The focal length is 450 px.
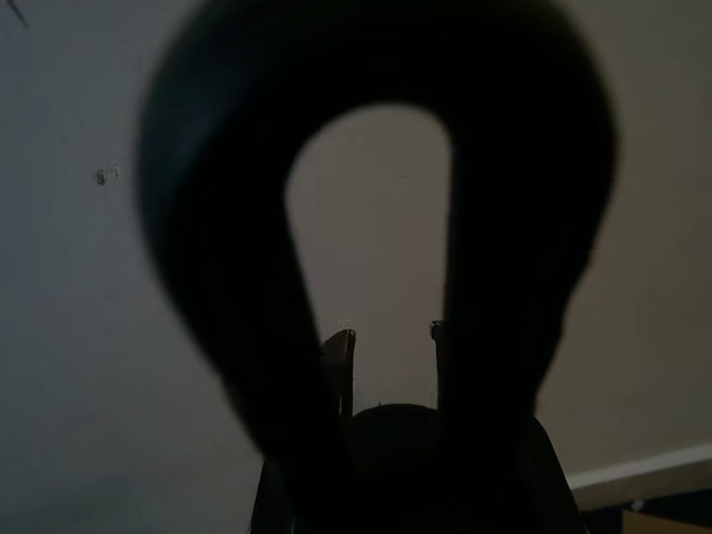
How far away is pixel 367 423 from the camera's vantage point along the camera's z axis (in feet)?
0.27

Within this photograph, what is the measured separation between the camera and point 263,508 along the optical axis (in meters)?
0.07

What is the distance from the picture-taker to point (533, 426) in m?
0.08

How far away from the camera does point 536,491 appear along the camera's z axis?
7.0cm

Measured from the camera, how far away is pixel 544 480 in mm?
72

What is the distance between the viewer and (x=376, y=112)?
0.24 meters

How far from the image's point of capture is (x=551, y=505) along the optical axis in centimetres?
6.9

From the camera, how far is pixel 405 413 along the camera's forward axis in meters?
0.09
